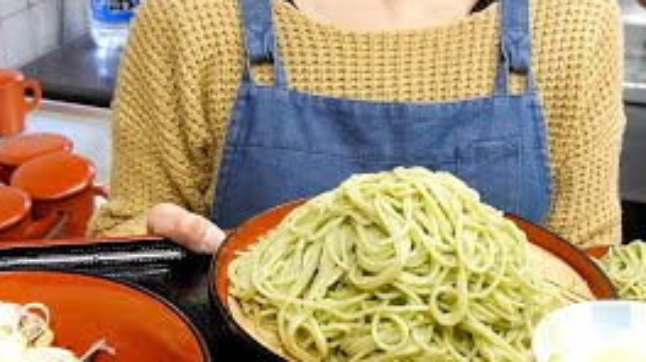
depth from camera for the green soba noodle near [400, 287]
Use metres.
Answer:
It's 0.569 m away.
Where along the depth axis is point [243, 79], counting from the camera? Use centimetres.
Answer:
Roughly 72.2 cm from the viewpoint.
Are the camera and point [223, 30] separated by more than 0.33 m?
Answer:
Yep
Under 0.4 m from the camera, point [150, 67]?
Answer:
Nope
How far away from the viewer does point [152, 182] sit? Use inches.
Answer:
It's about 29.7 in away.
